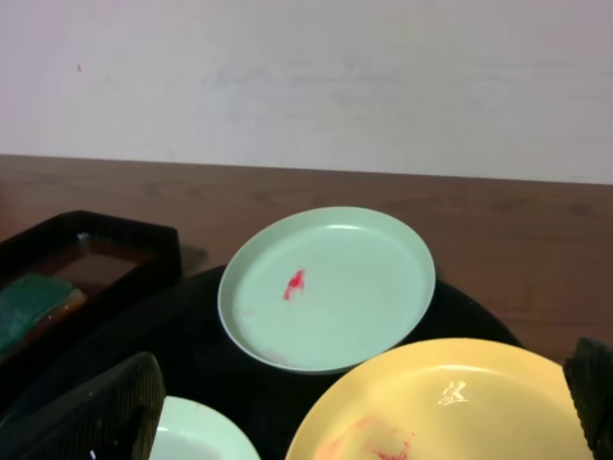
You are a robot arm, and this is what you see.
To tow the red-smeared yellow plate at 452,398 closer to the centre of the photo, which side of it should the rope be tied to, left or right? left
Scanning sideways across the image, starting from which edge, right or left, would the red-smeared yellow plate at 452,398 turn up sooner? right
